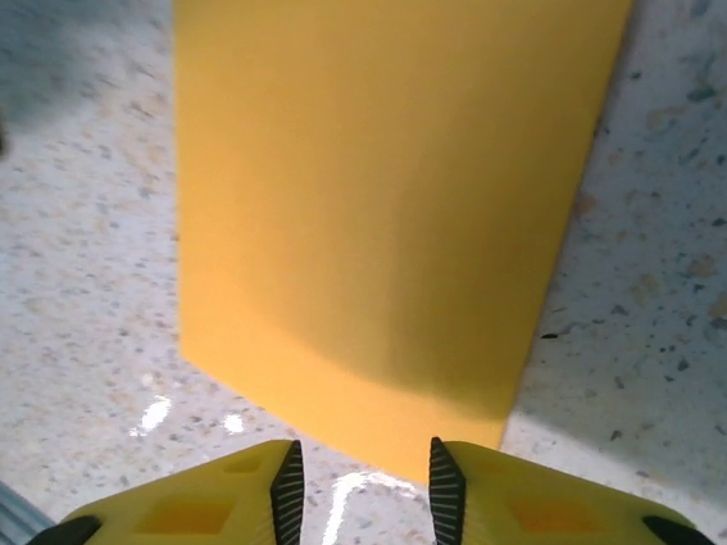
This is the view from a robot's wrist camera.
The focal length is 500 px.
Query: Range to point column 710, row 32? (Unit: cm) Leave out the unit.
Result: 7.1
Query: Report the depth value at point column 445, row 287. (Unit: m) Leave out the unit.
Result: 0.102
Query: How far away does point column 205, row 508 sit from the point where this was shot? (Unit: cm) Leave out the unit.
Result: 6.9
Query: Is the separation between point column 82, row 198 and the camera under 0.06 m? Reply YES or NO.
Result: NO
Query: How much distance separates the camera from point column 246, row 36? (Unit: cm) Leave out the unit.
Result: 10.7
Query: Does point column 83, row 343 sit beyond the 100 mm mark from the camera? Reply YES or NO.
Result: YES
